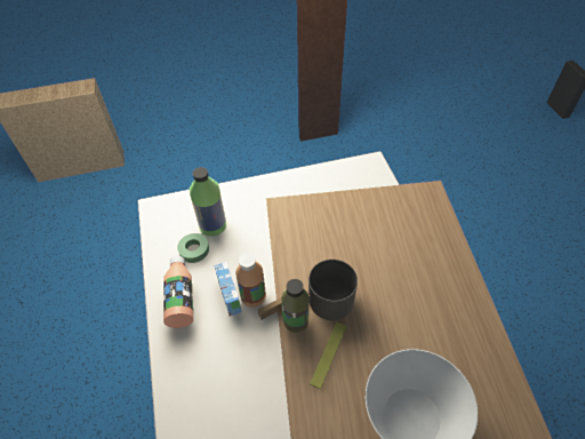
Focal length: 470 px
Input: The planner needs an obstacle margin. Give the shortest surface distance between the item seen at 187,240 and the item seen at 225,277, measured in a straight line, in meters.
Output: about 0.060 m
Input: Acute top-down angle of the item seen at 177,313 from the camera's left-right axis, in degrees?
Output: about 80 degrees
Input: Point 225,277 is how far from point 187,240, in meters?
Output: about 0.151 m
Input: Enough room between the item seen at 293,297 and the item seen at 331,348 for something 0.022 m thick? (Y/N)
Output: Y
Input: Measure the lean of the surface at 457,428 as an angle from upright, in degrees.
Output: about 28 degrees
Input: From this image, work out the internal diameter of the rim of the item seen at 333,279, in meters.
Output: about 0.089 m
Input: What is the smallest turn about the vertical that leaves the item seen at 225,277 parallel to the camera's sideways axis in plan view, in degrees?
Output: about 70 degrees
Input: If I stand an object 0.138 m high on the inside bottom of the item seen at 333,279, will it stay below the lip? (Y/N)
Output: N
